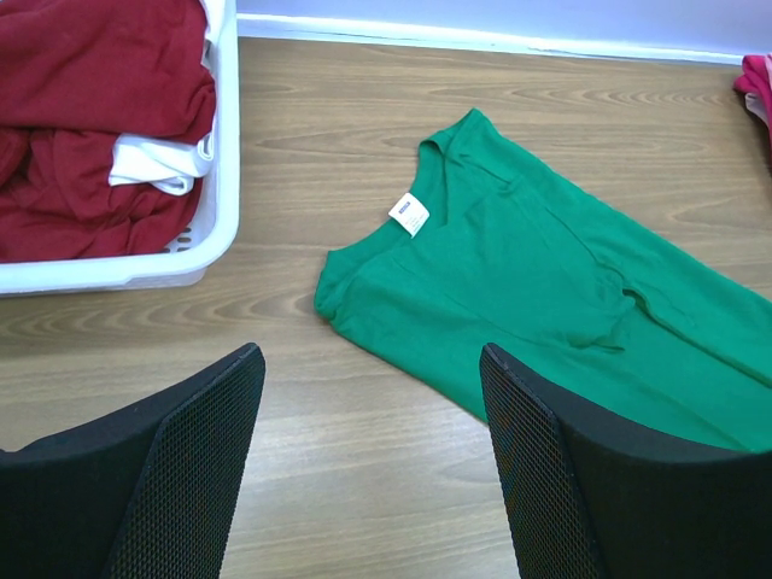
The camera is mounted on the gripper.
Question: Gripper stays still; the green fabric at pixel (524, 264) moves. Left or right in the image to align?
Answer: left

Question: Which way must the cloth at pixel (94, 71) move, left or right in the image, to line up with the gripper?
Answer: right

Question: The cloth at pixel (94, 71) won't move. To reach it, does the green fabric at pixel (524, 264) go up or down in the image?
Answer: up

